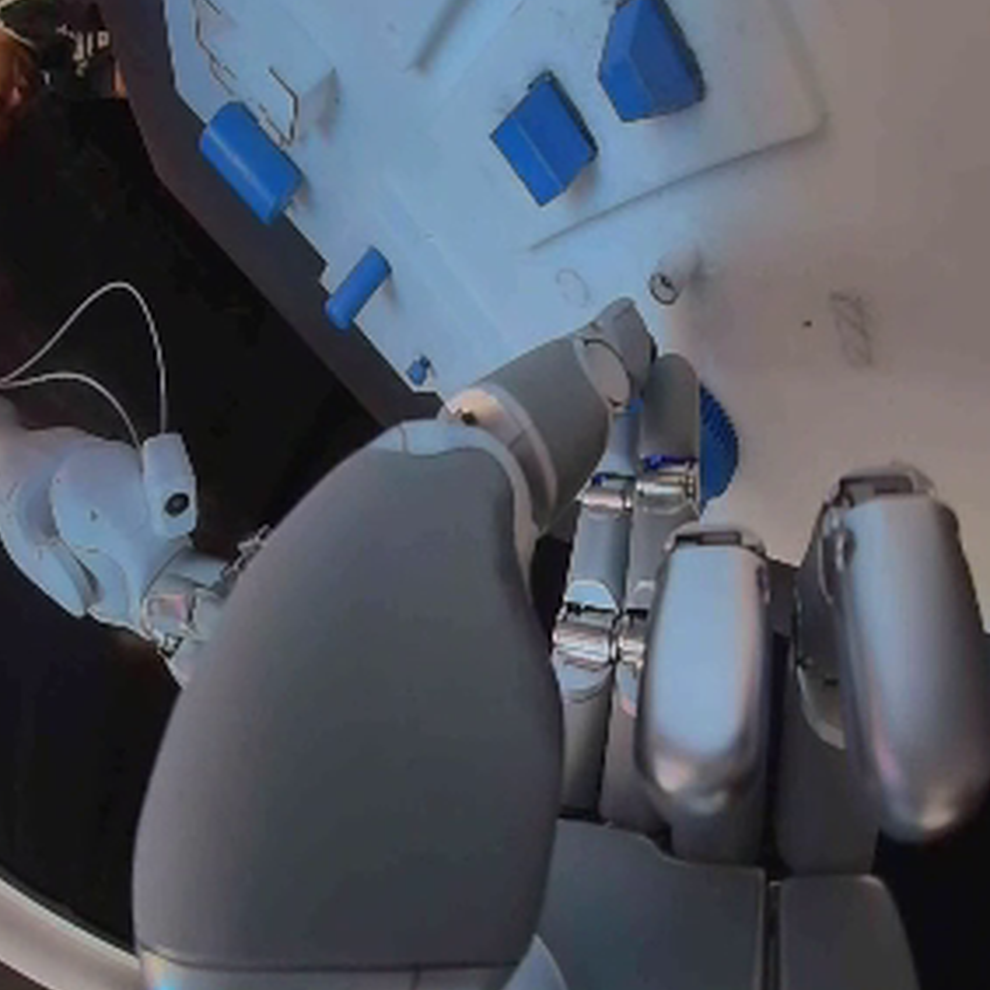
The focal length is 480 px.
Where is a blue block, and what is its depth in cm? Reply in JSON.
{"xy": [547, 145], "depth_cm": 10.4}
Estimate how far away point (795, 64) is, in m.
0.066
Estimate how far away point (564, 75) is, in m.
0.098
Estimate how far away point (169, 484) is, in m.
0.275
